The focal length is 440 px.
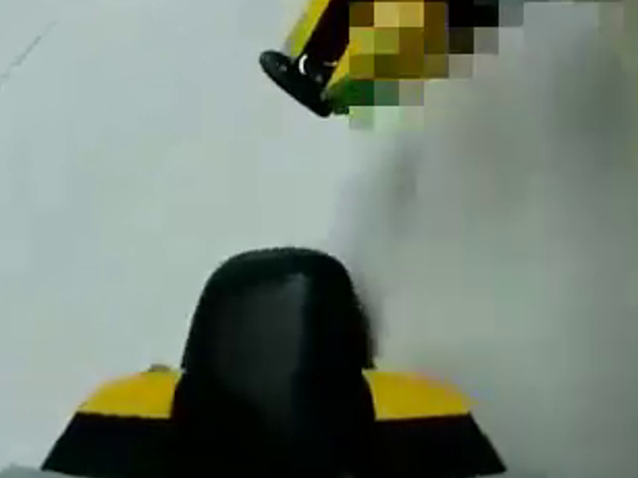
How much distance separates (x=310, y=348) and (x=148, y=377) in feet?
0.149

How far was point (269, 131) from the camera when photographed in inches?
8.80

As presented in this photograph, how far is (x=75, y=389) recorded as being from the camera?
0.559 feet

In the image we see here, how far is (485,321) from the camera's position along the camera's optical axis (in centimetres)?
14.8

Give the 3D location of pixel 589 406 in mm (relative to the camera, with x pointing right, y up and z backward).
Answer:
(92, -60, -122)

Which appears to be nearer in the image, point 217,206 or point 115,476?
point 115,476

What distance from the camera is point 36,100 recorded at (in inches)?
12.86

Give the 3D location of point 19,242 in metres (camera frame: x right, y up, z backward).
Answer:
(-0.187, -0.009, -0.231)

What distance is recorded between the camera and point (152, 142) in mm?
245

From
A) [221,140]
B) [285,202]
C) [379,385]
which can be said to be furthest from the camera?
[221,140]

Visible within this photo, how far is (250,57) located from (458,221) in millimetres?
177

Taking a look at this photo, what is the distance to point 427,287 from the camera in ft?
0.527

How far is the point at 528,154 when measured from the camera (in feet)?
0.580

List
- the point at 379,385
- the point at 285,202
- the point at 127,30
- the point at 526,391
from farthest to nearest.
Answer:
the point at 127,30 → the point at 285,202 → the point at 526,391 → the point at 379,385

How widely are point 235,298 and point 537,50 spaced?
20.3cm

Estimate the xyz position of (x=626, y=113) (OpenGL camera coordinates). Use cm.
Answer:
(15.4, 5.3, -17.1)

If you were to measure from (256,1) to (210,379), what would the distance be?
29.5cm

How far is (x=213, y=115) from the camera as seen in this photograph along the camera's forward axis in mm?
243

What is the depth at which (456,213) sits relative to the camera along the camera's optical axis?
0.173 meters

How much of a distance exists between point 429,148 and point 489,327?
8.6 cm

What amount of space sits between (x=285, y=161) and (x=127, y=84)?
0.554 ft

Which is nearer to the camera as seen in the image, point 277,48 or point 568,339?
point 568,339

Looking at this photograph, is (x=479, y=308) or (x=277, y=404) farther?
(x=479, y=308)
